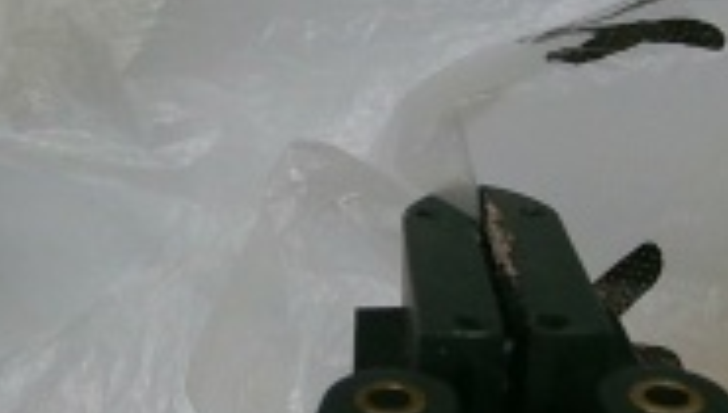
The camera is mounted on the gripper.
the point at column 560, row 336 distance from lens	8 cm
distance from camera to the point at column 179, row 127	24 cm
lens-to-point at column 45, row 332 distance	22 cm
